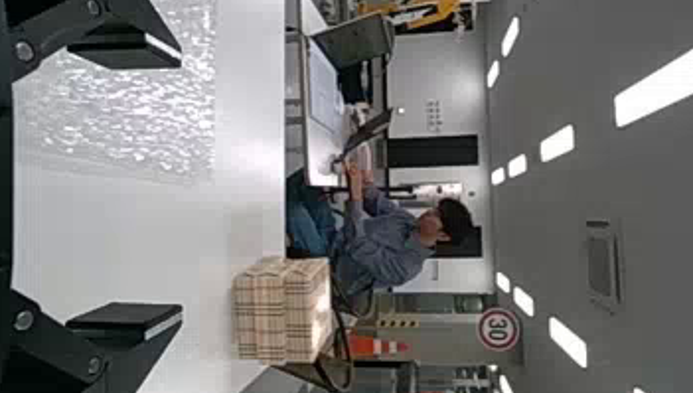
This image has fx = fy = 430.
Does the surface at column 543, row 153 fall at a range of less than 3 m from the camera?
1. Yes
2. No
2. No
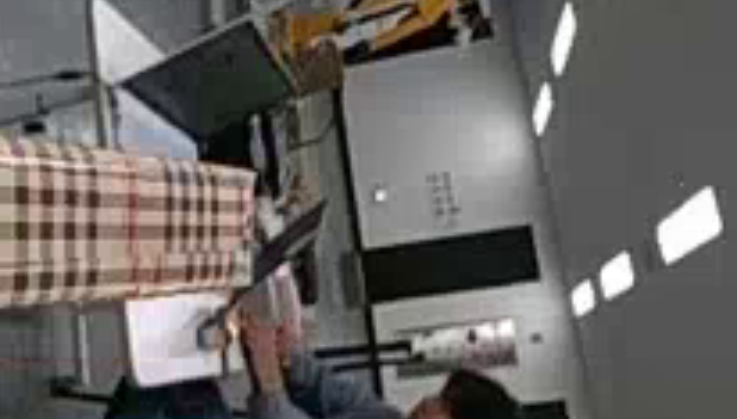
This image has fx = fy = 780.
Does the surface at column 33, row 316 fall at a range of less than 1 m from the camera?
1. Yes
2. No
2. No
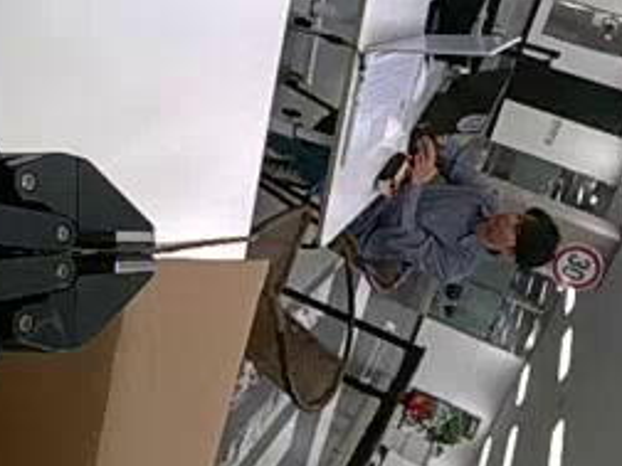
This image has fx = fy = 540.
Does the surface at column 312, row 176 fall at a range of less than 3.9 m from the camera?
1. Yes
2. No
1. Yes
